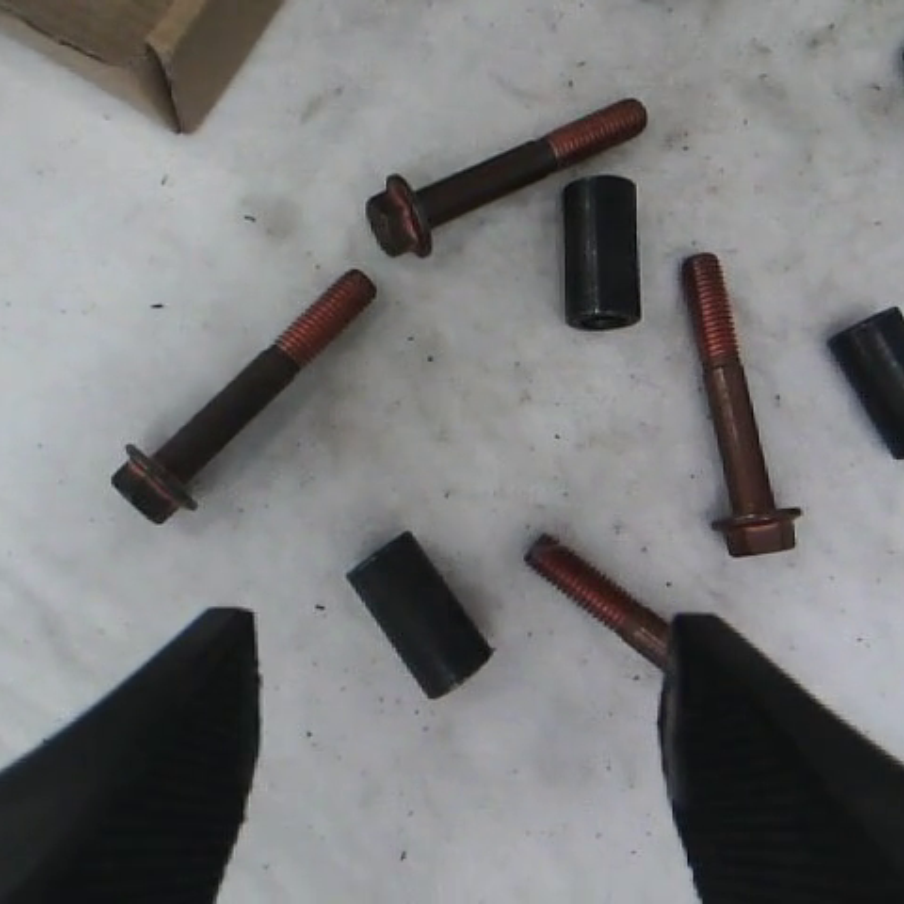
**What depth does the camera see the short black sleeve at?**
About 20.1 centimetres

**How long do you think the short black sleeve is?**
About 3.4 centimetres

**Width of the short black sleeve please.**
About 1.7 centimetres

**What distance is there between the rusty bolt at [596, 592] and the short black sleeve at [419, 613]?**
About 4.1 centimetres

